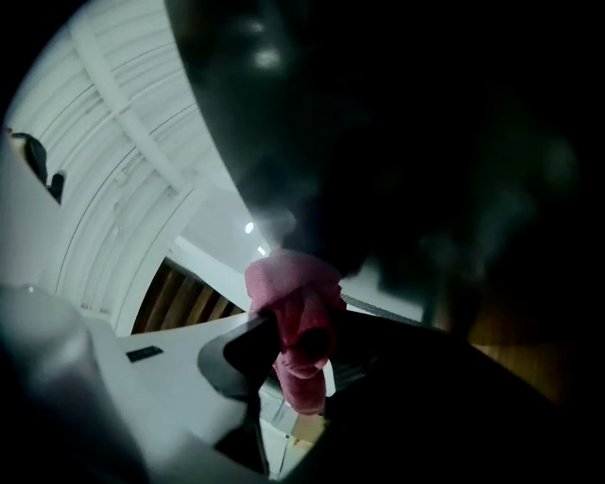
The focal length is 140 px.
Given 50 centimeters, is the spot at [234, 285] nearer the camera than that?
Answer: No.
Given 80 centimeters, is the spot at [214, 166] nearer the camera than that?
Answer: No.
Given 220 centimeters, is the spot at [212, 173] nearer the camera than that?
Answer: Yes.
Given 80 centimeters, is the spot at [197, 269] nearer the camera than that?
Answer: No.
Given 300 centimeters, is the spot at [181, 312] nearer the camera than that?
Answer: Yes.
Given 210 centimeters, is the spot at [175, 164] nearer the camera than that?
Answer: Yes.
